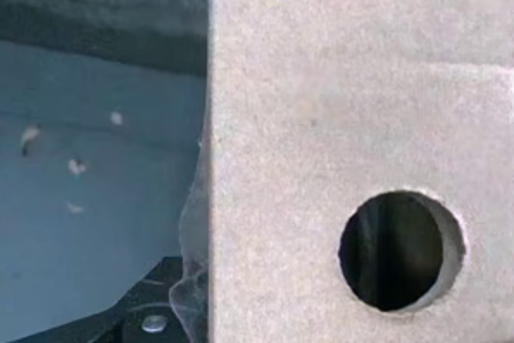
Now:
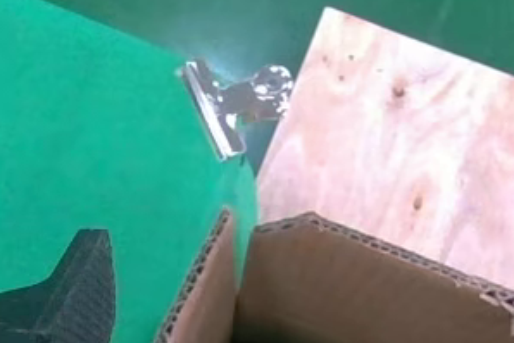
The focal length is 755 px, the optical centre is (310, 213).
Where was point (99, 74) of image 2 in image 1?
out of view
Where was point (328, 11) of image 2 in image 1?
out of view
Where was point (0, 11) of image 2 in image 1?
out of view
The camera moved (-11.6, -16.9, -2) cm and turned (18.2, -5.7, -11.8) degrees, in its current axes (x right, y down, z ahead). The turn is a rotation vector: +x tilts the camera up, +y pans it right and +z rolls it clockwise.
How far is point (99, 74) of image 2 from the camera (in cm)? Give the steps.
Match in image 1: out of view, so can't triangulate
Depth by eye ≈ 52.3 cm
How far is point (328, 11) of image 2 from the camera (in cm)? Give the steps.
Match in image 1: out of view, so can't triangulate
Depth by eye ≈ 54.2 cm
